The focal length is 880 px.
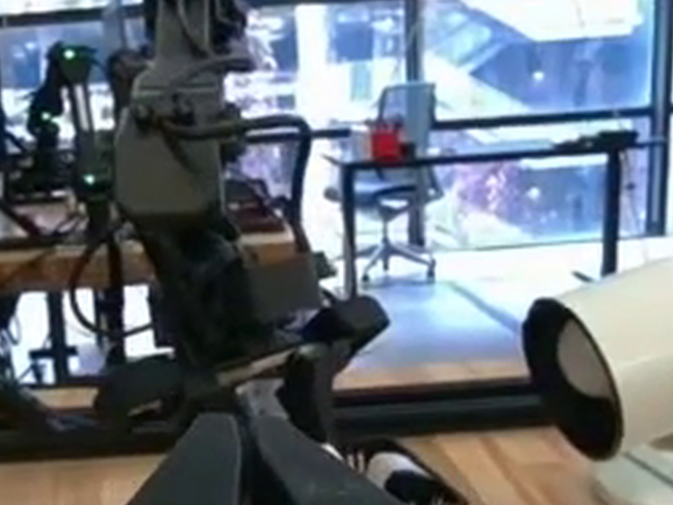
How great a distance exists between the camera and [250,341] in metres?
0.514

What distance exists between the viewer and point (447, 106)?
4374mm

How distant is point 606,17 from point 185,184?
4.316 metres

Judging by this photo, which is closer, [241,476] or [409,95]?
[241,476]

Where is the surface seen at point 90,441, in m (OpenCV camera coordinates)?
(-0.198, 0.153, 0.683)

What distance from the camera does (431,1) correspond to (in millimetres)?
4288

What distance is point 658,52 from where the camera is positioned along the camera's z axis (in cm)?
448.6

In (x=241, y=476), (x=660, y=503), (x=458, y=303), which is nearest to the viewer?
(x=241, y=476)

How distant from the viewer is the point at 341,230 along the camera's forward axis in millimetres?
4258

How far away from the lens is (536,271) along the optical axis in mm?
4491

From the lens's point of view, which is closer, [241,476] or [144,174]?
[241,476]

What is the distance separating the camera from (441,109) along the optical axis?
4.372m

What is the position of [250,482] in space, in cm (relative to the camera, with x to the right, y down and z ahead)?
(-0.9, 2.4, 9.2)

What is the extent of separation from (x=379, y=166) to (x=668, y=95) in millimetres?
1422

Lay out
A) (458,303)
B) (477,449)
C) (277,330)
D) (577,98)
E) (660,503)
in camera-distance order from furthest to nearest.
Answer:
(577,98), (458,303), (477,449), (660,503), (277,330)

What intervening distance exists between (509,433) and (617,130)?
4.001 meters

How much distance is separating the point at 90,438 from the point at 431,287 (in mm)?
3727

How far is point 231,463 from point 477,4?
14.599 ft

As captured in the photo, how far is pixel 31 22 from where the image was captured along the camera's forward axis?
12.429 feet

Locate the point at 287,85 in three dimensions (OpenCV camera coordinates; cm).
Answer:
(-24.5, -78.2, 421.8)

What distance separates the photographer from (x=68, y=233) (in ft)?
5.751

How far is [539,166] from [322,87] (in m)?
1.106
